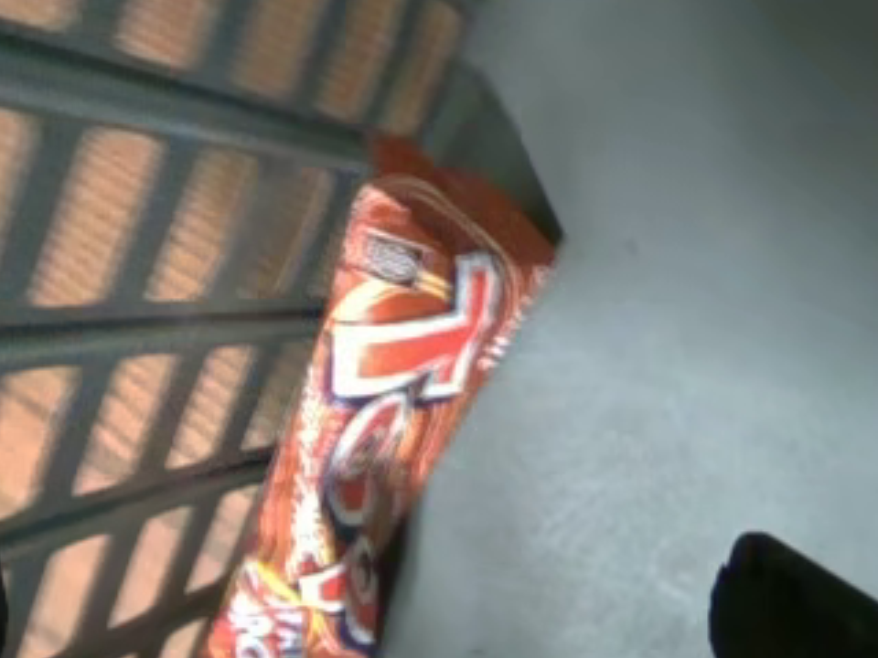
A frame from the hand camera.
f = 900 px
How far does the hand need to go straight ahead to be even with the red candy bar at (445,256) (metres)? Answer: Roughly 0.079 metres ahead of the tips.
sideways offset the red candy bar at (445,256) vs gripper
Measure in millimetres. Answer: Looks like 18 millimetres to the right.
